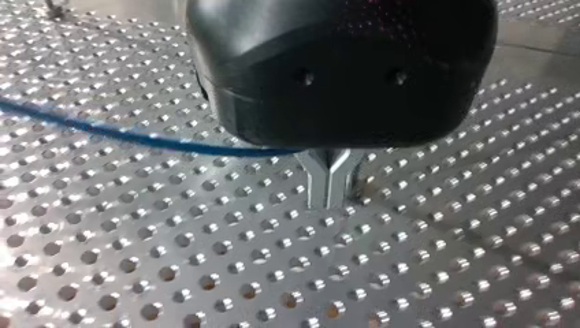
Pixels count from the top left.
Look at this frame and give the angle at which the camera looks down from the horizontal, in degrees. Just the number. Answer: 44
